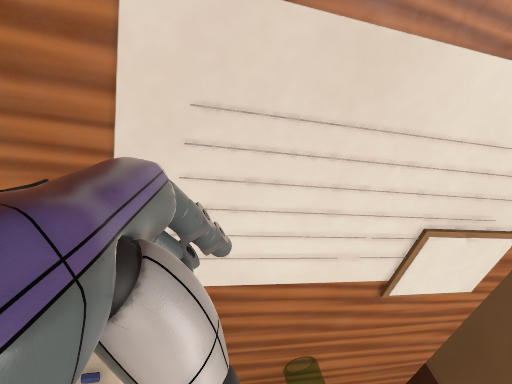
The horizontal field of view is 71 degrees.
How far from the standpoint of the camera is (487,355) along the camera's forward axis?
1.725 m

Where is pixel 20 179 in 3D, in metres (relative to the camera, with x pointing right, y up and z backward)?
(-0.246, 0.013, -0.373)

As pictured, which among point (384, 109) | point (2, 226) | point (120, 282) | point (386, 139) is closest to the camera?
point (2, 226)

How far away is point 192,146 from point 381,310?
54.8 centimetres

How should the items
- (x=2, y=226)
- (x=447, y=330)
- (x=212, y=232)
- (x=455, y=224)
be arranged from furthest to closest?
(x=447, y=330) > (x=455, y=224) > (x=212, y=232) > (x=2, y=226)

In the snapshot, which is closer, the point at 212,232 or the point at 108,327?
the point at 108,327

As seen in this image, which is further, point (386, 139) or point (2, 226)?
point (386, 139)

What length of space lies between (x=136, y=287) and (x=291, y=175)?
0.380 m

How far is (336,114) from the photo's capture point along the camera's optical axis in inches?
16.33

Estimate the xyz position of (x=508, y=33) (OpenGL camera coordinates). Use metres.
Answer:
(0.289, 0.181, -0.408)

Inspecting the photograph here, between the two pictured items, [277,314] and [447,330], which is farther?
[447,330]

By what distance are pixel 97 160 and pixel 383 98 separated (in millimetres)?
329

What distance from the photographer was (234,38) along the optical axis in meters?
0.337

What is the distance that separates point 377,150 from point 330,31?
0.566 ft

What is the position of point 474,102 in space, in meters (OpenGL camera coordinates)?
(0.277, 0.114, -0.453)

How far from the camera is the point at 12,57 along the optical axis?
306mm

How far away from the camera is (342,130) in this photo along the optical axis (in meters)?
0.430

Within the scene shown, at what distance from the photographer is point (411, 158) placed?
1.594 ft

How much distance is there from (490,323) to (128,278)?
6.882 feet

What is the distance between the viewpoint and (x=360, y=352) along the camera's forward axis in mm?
822

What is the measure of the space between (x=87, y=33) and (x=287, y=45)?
182mm

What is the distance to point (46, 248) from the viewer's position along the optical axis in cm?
6.4

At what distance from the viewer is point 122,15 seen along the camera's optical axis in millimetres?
304
